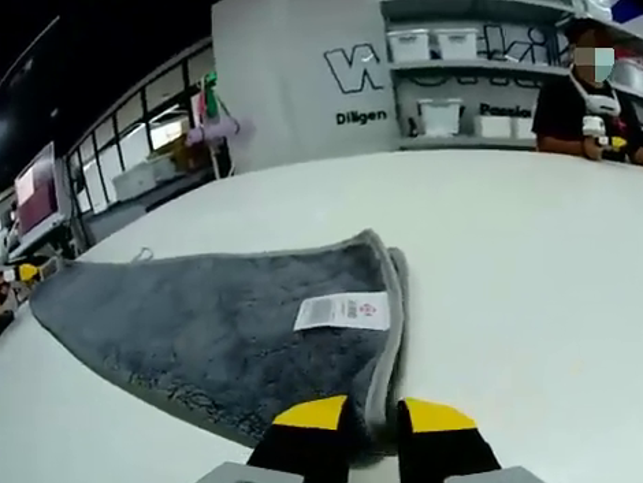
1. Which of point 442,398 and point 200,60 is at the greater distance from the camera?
point 200,60
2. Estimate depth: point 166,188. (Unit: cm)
225.6 cm
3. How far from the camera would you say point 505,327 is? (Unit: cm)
13.8 cm
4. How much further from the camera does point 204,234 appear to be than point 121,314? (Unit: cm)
21.0 cm
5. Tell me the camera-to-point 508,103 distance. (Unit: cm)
196.0 cm
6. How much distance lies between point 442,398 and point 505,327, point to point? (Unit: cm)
6.4 cm
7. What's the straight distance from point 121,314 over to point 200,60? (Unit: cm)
428.0 cm
